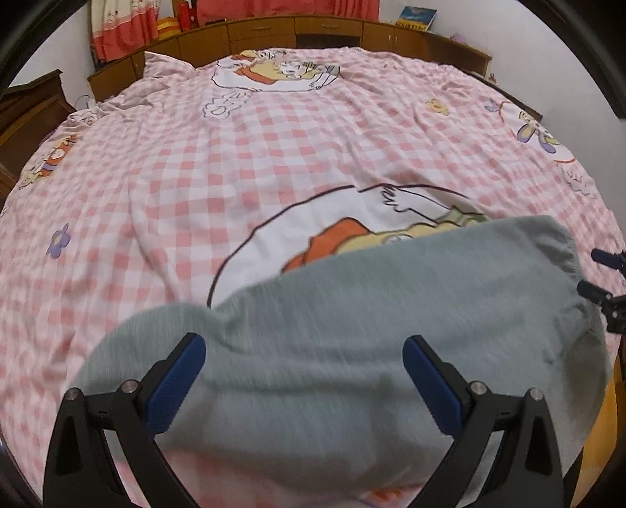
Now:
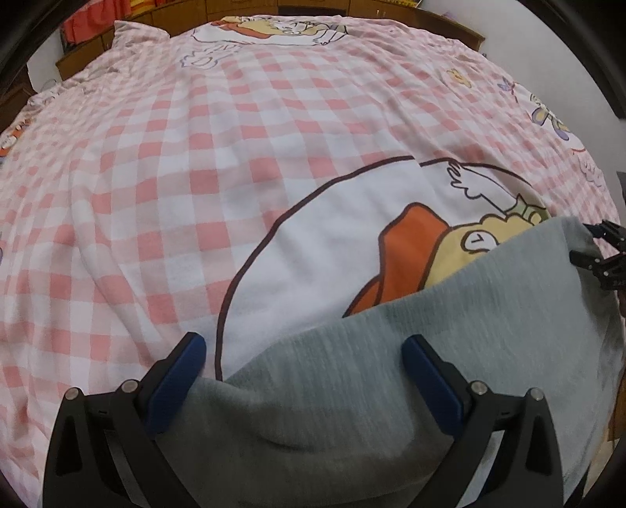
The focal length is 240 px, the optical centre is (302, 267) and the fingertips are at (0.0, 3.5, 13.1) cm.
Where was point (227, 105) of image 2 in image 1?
[232, 154]
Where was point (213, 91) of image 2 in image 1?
[224, 143]
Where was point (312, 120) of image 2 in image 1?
[285, 165]
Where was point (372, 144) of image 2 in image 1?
[323, 179]
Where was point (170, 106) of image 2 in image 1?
[196, 151]
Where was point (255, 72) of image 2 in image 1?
[254, 125]
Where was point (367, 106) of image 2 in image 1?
[327, 151]
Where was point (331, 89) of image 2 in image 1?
[305, 138]
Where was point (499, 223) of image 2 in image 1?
[425, 229]
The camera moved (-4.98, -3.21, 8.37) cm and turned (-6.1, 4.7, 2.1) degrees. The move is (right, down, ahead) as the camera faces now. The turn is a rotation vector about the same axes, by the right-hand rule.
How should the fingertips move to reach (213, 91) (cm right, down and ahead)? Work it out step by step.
In image 1: (224, 143)
Lens distortion: too large to triangulate
Depth ≈ 15.5 cm
Right of the camera ≈ -7.7 cm
Down from the camera ≈ -15.1 cm
From the fingertips = (right, down, depth) - fingertips = (-7.7, -15.1, 15.5) - (0.0, 3.5, 13.1) = (-7.7, -18.6, 2.4) cm
If I closed now, would that point be between the fingertips? no
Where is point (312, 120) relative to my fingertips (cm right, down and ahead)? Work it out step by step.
In image 1: (285, 165)
Lens distortion: large, but it mostly cancels out here
Without the rotation = (285, 165) rotated by (6.1, -4.7, -2.1) degrees = (259, 133)
Parallax in x = 259 - 312 = -53 px
Pixels from centre = 259 - 302 = -43 px
Depth = (focal length · move right - pixels from centre · move ahead) / parallax = (240 · (-4.98) - (-43) · 8.37) / (-53) = (-1195.2 - (-359.91)) / (-53) = -835.29 / (-53) = 15.8 cm
Right of the camera ≈ 0.8 cm
Down from the camera ≈ -11.1 cm
From the fingertips = (right, down, depth) - fingertips = (0.8, -11.1, 15.8) - (0.0, 3.5, 13.1) = (0.8, -14.6, 2.7) cm
If I closed now, would that point be between the fingertips? no
